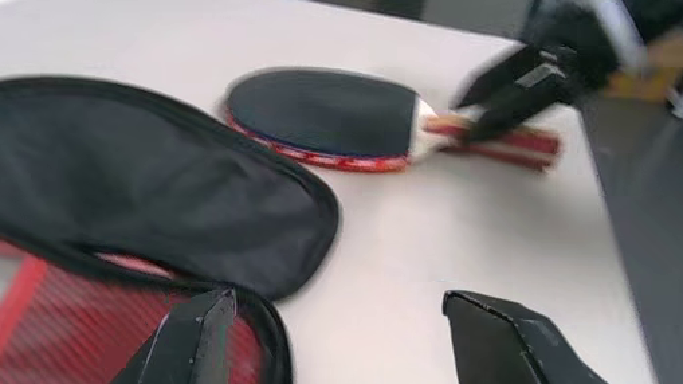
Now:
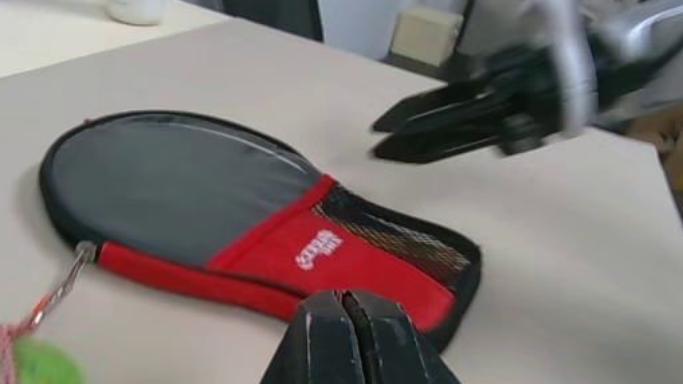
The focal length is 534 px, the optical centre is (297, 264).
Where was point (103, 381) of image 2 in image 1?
out of view
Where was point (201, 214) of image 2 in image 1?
[58, 172]
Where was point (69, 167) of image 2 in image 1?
out of view
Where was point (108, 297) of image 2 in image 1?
out of view
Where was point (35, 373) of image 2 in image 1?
out of view
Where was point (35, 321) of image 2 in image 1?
out of view
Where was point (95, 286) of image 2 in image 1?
out of view
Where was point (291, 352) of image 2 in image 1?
on the gripper
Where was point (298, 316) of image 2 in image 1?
on the gripper
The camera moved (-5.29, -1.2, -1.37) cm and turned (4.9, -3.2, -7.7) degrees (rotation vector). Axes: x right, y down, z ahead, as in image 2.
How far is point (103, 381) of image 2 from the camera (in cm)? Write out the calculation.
In image 1: out of view, so can't triangulate
Depth ≈ 21.8 cm
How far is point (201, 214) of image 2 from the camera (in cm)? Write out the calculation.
In image 1: (58, 172)
Lens distortion: small
Without the rotation = (58, 172) rotated by (-4.9, 3.2, 7.7) degrees = (107, 192)
Disparity in x = 107 - 201 = -94 px
Pixels from centre = 107 - 297 = -190 px
Depth = (focal length × move right - pixels from centre × move ahead) / disparity = (534 × (-5.29) - (-190) × (-1.37)) / (-94) = (-2824.86 - 260.3) / (-94) = -3085.16 / (-94) = 32.8 cm
